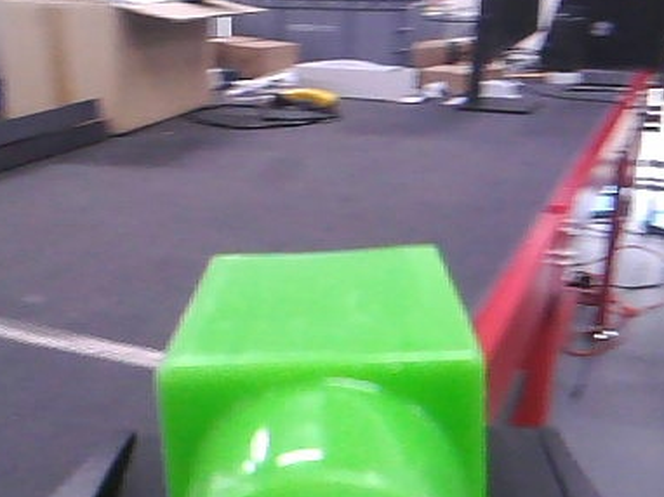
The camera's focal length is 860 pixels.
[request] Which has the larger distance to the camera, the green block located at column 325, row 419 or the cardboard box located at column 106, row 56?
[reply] the cardboard box
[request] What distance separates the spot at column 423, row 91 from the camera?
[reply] around 2.20 metres
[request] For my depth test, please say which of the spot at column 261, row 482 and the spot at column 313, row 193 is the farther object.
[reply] the spot at column 313, row 193
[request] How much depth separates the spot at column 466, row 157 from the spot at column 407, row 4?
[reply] around 0.89 metres
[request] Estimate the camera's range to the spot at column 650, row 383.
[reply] around 2.31 metres
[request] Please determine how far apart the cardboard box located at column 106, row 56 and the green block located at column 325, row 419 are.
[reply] around 1.62 metres
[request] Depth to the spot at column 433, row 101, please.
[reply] around 2.13 metres
